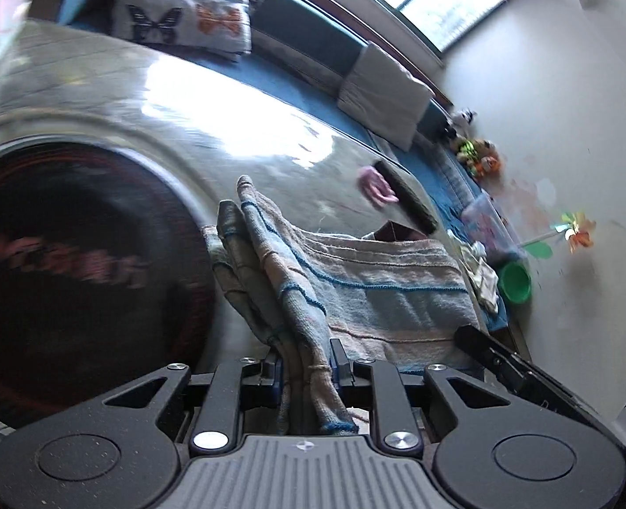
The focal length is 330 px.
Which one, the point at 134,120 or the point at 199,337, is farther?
the point at 134,120

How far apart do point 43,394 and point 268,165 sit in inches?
12.24

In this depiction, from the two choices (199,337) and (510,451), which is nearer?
(510,451)

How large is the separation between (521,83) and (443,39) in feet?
3.013

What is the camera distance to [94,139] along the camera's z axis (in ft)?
0.737

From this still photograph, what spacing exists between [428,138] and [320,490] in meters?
2.435

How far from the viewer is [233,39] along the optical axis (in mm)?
1114

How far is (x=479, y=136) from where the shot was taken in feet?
7.018

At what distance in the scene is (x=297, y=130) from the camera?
0.452 meters

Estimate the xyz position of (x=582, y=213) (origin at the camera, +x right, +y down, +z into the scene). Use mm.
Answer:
(1550, -254, 1395)

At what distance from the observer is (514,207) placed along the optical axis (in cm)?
185.2

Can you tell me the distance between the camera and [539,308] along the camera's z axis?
158.7cm

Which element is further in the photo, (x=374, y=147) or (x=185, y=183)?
(x=374, y=147)

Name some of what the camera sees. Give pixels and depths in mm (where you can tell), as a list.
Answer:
- dark round inset (71,275): 166 mm
- striped towel (362,284)

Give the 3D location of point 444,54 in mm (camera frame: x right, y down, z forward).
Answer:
(1243, -1885, 2481)

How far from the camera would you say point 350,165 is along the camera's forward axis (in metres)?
0.499

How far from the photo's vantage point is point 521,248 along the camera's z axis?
164.6 centimetres

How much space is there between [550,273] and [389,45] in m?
1.901
